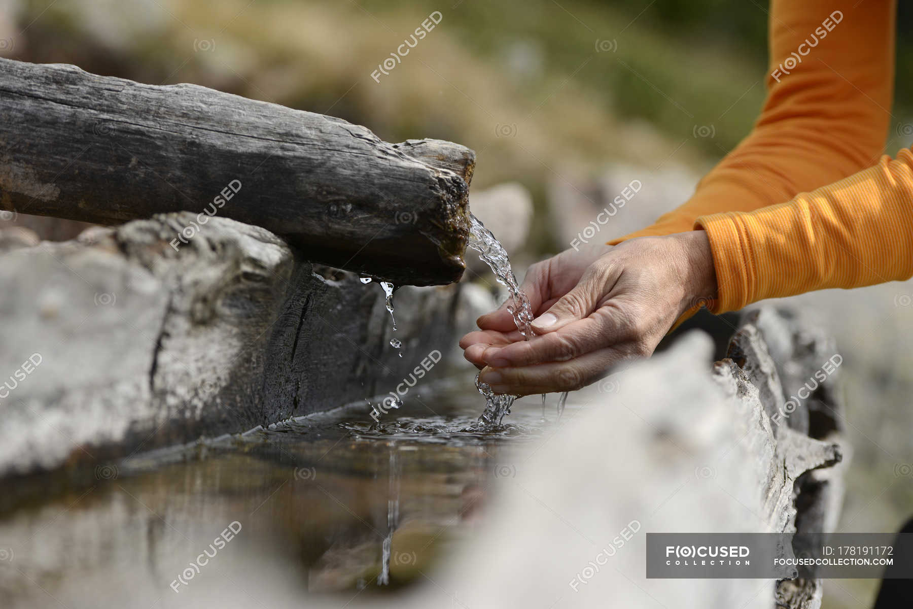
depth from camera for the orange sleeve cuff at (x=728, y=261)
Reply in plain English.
It's about 0.616 m away.
